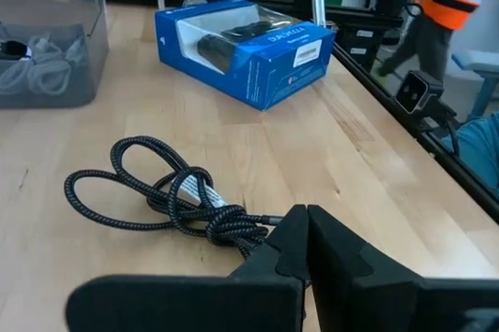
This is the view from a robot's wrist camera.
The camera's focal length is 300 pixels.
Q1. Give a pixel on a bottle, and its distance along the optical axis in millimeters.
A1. Bottle not visible.

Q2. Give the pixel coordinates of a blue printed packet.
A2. (247, 48)

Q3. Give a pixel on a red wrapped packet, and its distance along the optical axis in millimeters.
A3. No red wrapped packet in view.

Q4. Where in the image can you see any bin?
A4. (81, 67)

